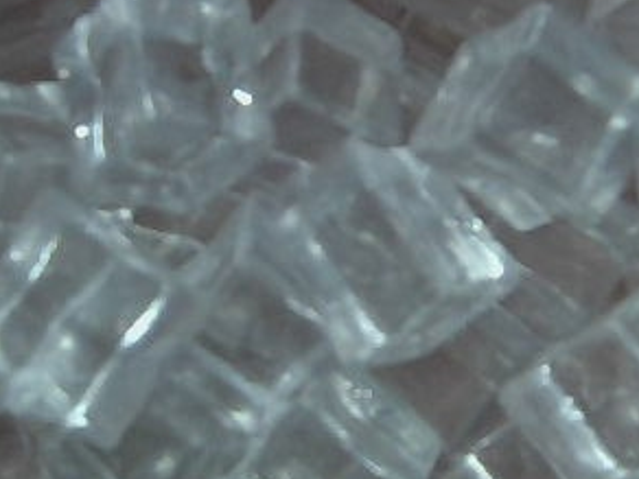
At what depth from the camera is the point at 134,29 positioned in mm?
126

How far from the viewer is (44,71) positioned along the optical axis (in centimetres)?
12.9

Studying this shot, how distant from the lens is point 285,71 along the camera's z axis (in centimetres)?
12.8

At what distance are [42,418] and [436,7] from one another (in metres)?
0.077

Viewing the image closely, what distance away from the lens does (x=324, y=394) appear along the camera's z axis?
14.5 cm

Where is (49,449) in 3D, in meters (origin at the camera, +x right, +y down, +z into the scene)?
(-0.038, 0.030, 0.144)

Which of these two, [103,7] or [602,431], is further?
[602,431]

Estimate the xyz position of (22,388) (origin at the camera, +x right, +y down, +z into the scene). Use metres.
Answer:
(-0.040, 0.020, 0.137)

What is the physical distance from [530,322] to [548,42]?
0.041 meters

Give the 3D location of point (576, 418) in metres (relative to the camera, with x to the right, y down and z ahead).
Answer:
(0.037, 0.026, 0.148)

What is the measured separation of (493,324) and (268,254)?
35 millimetres

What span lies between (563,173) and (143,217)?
0.056 metres

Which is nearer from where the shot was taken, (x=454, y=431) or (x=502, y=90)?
(x=502, y=90)

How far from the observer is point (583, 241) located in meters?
0.140

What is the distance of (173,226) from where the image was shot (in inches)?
5.34

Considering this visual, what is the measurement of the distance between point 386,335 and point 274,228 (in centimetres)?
2.2

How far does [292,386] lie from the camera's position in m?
0.144

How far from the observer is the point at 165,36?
0.413 feet

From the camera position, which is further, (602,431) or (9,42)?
(602,431)

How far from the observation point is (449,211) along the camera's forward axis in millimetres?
135

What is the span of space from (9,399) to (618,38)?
0.307ft
